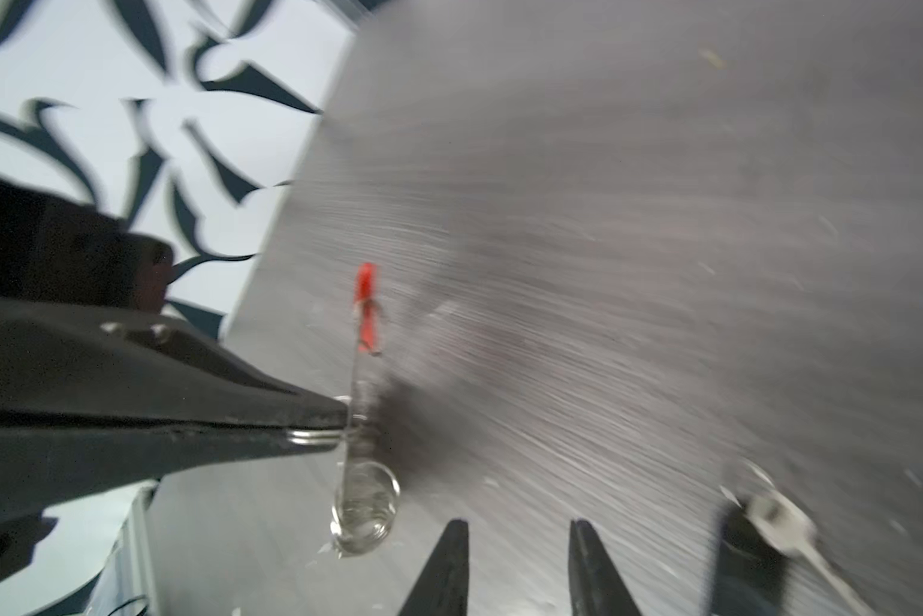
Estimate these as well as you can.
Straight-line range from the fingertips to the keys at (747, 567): 9.3 centimeters.
